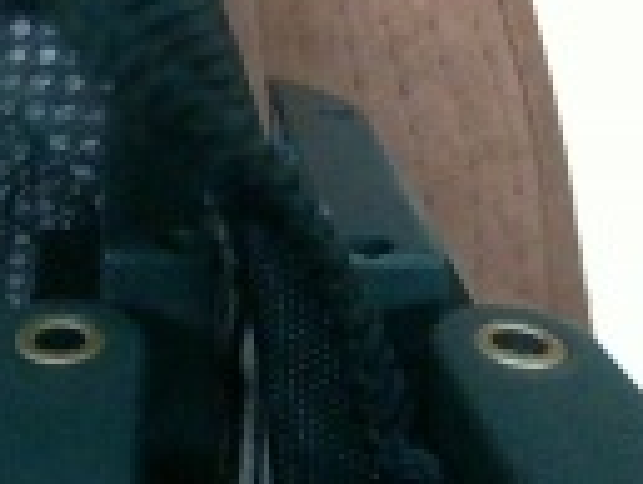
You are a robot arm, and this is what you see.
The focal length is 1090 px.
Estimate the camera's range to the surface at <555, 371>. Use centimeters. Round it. 8 centimeters.
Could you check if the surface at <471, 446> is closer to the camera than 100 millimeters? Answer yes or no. yes
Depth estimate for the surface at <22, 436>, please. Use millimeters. I'd estimate 65 millimeters.
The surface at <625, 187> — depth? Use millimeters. Somewhere near 187 millimeters.
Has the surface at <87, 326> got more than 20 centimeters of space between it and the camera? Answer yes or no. no
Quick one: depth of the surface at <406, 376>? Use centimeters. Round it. Depth: 8 centimeters.
